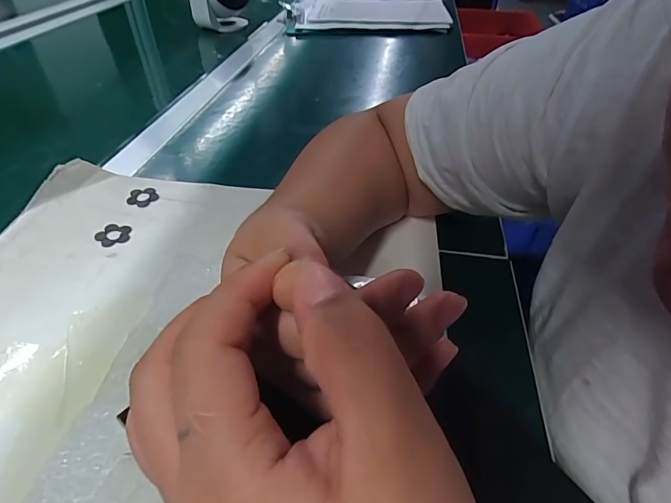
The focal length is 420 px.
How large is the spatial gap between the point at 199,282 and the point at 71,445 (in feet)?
0.324

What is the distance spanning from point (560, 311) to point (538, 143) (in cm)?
9.6

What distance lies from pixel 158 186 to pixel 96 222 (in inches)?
2.56

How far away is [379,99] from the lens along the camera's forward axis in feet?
1.883

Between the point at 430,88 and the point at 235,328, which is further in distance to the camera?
the point at 430,88

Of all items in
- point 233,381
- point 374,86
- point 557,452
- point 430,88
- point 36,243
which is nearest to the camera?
point 233,381

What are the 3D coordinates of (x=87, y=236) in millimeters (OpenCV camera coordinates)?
(-199, -12, 337)

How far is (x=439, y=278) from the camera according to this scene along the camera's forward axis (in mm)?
328

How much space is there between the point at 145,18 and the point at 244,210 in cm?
109.0

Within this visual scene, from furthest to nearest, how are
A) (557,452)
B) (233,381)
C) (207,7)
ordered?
(207,7), (557,452), (233,381)

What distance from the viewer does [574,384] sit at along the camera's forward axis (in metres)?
0.220

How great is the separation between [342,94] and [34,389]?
472 mm

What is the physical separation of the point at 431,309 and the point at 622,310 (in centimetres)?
12.4

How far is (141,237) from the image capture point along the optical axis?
34.0 cm

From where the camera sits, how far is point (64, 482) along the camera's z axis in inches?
6.56

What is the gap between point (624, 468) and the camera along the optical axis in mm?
207

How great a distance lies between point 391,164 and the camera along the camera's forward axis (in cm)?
30.7

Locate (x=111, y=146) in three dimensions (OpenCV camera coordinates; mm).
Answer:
(-976, -457, 1827)

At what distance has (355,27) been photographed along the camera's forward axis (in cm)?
79.7

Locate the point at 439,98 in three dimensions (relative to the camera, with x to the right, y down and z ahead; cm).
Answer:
(7.1, -10.4, 28.2)

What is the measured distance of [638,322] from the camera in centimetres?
19.9

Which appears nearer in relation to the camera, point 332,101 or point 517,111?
point 517,111

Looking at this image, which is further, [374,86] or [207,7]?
[207,7]
